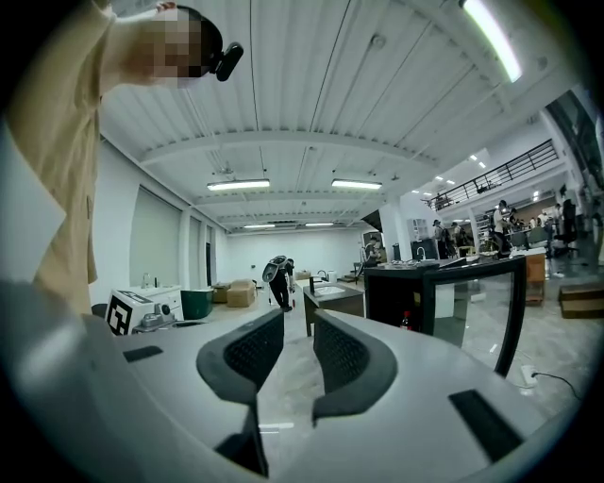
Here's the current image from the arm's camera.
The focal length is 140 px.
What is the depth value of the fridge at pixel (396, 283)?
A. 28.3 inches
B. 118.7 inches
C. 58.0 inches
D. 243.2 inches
A.
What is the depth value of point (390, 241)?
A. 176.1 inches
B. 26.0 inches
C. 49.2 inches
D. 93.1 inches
A.
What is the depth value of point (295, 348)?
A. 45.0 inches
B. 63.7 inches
B.
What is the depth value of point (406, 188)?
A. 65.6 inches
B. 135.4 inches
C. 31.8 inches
B.
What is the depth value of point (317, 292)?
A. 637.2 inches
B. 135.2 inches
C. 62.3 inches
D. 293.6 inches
C.
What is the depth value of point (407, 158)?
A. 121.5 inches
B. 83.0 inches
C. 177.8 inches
B.
